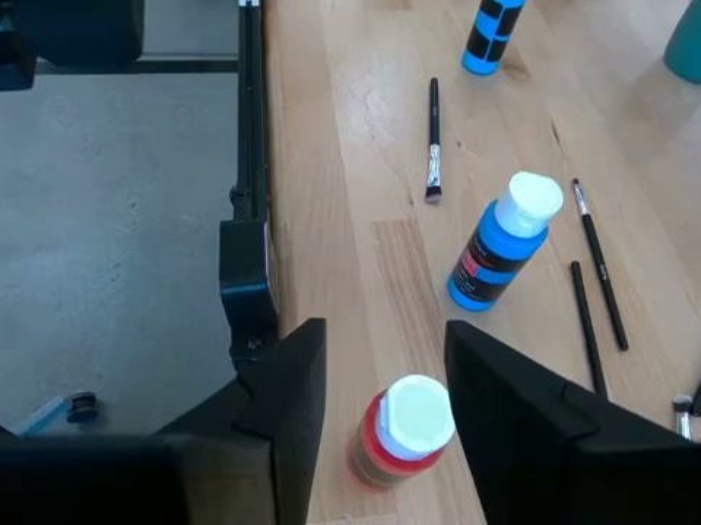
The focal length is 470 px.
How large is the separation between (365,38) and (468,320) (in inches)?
11.52

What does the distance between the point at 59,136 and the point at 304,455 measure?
5.515 ft

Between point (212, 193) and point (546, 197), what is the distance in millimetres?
1276

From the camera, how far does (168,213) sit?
52.62 inches

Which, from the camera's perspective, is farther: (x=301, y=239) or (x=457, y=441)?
(x=301, y=239)

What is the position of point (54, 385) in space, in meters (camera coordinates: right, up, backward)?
(-0.671, -0.280, -1.067)

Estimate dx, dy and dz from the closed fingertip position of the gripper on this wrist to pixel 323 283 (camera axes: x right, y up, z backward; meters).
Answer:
(-0.027, 0.004, -0.195)

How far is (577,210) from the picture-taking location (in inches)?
14.03

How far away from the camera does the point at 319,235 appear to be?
1.061 ft

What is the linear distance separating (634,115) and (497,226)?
0.277 meters

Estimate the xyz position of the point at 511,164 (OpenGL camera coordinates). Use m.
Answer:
(0.127, 0.078, -0.375)

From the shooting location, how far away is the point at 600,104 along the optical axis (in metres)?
0.425

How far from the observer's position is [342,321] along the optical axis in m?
0.292

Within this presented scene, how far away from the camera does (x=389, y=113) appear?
1.289ft

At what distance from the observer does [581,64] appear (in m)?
0.455

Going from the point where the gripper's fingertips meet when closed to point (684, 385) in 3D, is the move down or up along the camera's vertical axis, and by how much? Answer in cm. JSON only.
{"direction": "down", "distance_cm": 5.8}

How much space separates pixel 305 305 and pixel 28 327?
1.128 metres

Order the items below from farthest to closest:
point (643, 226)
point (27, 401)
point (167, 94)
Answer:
point (167, 94)
point (27, 401)
point (643, 226)

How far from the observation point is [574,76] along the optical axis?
1.456 feet

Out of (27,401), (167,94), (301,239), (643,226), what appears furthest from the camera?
(167,94)

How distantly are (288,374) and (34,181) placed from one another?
5.172ft

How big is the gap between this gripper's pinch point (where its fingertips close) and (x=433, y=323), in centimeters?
19.3

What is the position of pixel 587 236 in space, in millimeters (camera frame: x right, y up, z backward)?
(171, 18, -342)

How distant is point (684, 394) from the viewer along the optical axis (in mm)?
287

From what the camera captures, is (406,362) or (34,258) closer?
(406,362)

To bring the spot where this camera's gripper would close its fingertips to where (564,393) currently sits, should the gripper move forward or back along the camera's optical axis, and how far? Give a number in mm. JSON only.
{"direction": "back", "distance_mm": 39}

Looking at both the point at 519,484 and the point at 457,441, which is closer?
the point at 519,484
